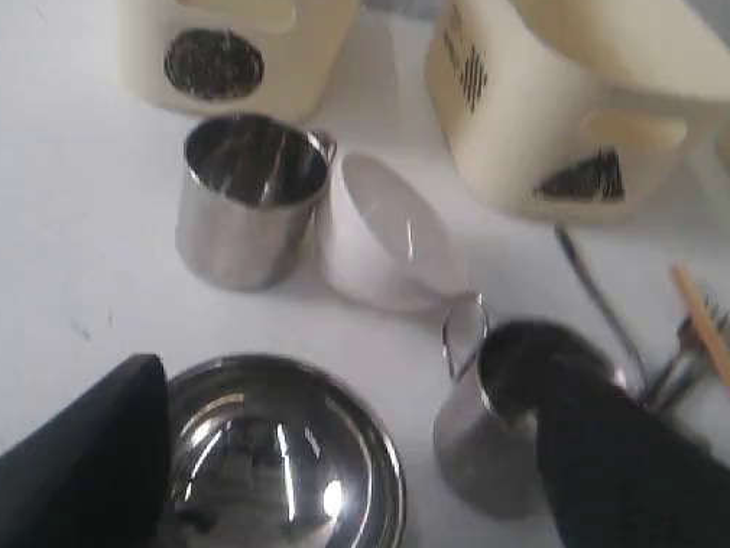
Operator: What is the Euclidean distance between the spot at pixel 425,346 and the steel bowl located at 275,479 in millimeters? Digits only.
Robot: 151
Operator: What is the Euclidean distance between the spot at pixel 513,52 and the spot at pixel 114,38 in millimeters? Digits only.
Robot: 297
Operator: What is the Euclidean distance between the spot at pixel 630,443 and the spot at pixel 698,256 in millimeters? Digits only.
Robot: 556
Operator: What is the Euclidean distance between the spot at pixel 529,501 and the spot at pixel 727,216 in millimeters? Digits only.
Robot: 414
Operator: Guess how far the steel bowl located at 275,479 is from the lens. I need it in millimeters. Digits only.
Robot: 316
Operator: What depth would a depth sensor at the camera report for the spot at pixel 529,501 in millimeters? Digits only.
Robot: 363
Operator: I'd like the distance from the camera to the spot at pixel 630,443. I need it in millimeters. Digits only.
Robot: 91
